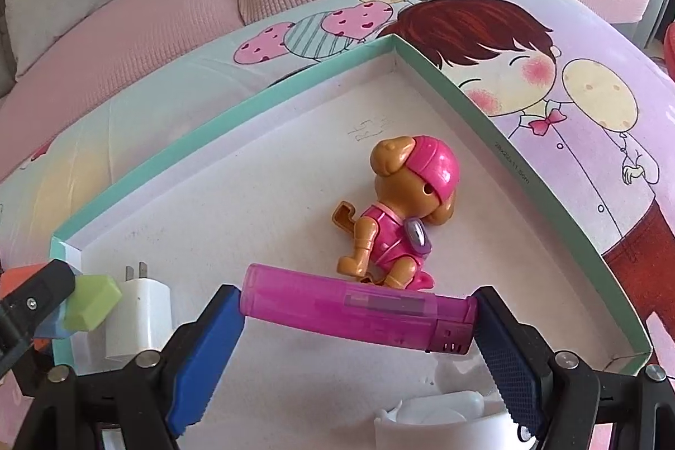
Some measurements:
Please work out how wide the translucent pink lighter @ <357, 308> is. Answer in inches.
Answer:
0.7 in wide.
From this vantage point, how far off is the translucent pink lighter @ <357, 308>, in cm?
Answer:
10.4 cm from the camera.
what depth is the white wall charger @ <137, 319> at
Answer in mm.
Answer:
Depth: 142 mm.
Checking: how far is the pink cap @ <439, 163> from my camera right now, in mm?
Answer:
144 mm, roughly.
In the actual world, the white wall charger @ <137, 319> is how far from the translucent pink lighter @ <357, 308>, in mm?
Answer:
About 120 mm, straight-line.
